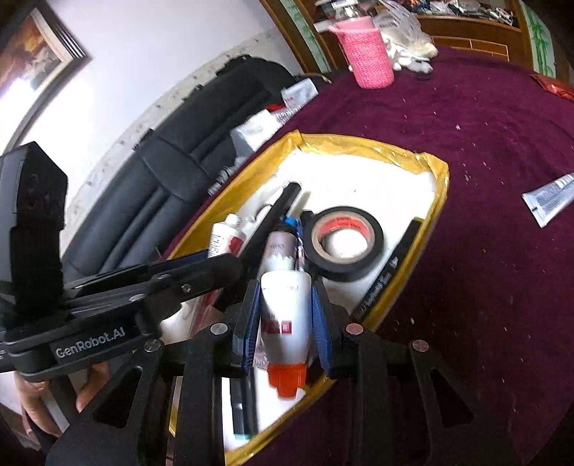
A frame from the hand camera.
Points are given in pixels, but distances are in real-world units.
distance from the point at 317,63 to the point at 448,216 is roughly 1669 millimeters
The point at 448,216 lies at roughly 151 millimeters from the camera.
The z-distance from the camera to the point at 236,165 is 1036 millimeters.
